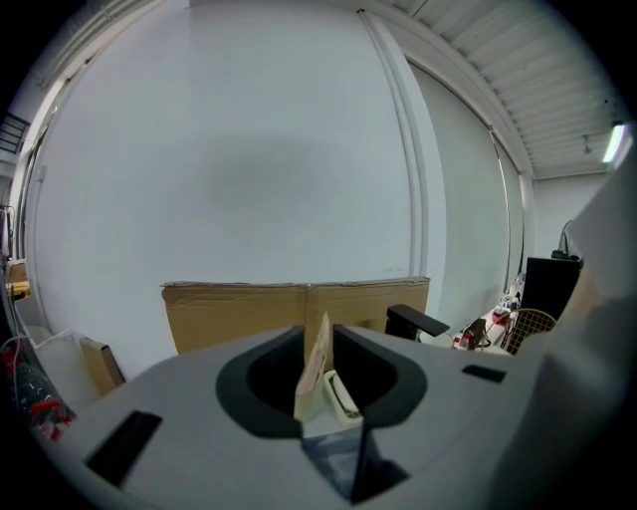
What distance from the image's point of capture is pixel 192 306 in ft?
0.701

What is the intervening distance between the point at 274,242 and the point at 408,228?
326 millimetres

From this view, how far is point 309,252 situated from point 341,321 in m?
0.155

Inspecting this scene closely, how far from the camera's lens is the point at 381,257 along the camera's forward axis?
0.332 metres

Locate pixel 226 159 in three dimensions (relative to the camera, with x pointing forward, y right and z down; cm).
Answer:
(22.0, -16.9, -17.4)

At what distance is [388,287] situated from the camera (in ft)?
1.025

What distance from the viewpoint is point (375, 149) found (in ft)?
0.997

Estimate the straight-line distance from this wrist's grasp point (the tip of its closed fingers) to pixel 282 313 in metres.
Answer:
0.175

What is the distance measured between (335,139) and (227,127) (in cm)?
22.3

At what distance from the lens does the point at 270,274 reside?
26.9 cm

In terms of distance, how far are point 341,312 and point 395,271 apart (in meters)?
0.174

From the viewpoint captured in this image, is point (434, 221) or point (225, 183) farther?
point (434, 221)

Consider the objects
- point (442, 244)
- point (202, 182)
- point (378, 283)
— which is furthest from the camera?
point (442, 244)

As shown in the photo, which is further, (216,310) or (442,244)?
(442,244)

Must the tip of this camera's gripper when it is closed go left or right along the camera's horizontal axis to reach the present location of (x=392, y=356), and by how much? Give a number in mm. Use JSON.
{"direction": "right", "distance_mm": 28}

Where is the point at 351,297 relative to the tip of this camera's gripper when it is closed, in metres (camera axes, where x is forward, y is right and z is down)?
(0.182, 0.057, 0.031)

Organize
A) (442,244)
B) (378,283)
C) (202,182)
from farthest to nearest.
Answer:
(442,244), (378,283), (202,182)

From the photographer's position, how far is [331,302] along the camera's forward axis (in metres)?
0.282

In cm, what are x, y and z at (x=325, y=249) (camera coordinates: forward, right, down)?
(29.3, 1.3, -1.1)

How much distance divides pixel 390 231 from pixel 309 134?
279 millimetres

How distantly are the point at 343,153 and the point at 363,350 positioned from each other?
0.344m

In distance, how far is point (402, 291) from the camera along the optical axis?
321mm

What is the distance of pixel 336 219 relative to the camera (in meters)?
0.293

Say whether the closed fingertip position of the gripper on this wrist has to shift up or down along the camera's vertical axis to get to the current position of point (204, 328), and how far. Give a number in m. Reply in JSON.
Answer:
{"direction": "down", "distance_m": 0.080}

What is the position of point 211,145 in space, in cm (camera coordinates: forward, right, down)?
(20.7, -20.2, -20.5)

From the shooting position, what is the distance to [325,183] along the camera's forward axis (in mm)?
279
